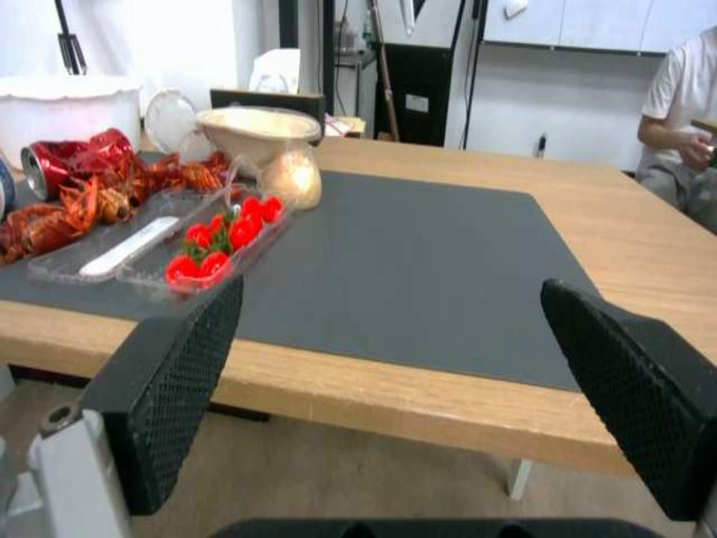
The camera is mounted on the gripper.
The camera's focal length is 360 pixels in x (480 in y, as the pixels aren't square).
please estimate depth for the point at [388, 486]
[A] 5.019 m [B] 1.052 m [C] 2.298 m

B

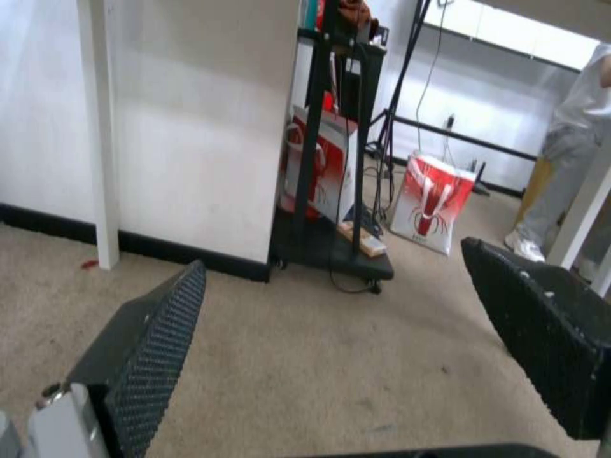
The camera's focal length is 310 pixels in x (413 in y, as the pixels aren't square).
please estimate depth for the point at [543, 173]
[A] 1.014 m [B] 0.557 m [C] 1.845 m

C

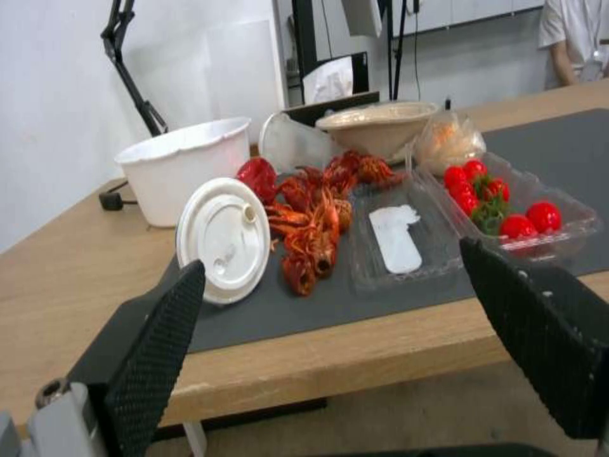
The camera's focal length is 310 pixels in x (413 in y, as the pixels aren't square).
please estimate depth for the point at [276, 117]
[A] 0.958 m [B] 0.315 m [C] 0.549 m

C

